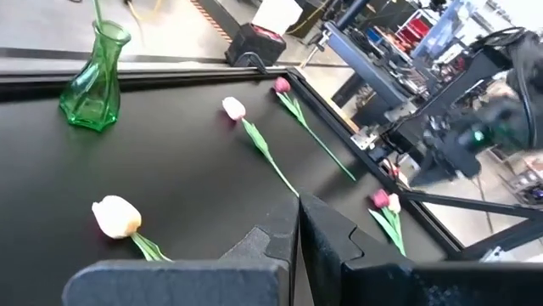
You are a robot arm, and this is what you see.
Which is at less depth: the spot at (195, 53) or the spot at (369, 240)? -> spot at (369, 240)
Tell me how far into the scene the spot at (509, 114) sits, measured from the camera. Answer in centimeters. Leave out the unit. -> 39.6
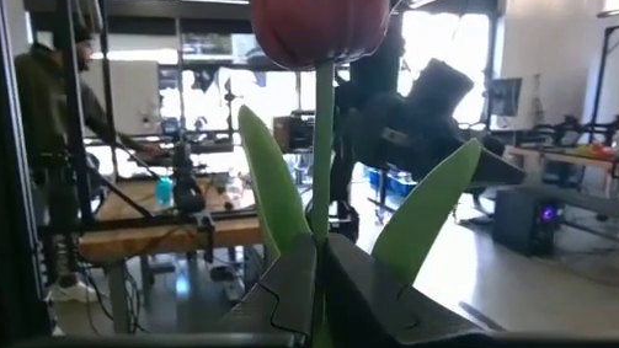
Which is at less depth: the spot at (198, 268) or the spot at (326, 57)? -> spot at (326, 57)
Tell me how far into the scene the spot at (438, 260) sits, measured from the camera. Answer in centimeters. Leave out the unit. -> 318.3
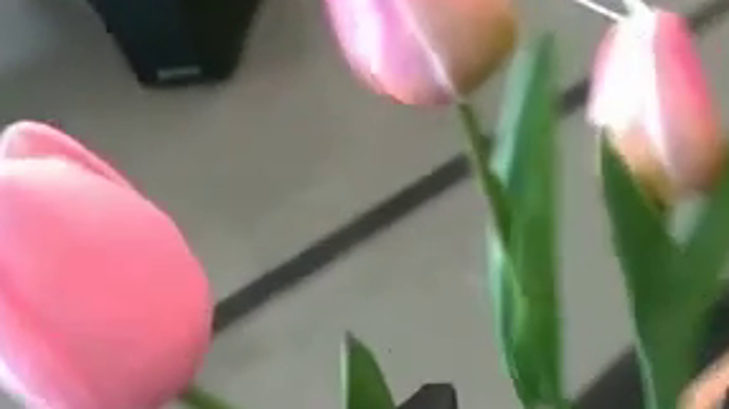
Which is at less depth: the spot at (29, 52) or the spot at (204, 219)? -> spot at (204, 219)
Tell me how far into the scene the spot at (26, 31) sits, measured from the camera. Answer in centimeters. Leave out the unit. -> 278.2
